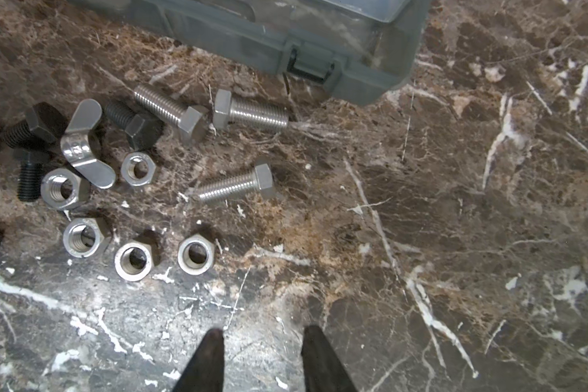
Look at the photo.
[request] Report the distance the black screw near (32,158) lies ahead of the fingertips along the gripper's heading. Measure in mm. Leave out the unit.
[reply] 95
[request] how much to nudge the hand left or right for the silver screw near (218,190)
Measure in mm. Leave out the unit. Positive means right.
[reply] -30
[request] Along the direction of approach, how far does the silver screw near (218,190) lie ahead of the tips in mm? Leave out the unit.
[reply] 94
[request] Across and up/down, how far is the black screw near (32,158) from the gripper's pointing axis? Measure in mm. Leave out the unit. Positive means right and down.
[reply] (-147, -29)
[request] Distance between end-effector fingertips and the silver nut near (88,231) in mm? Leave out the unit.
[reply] 149
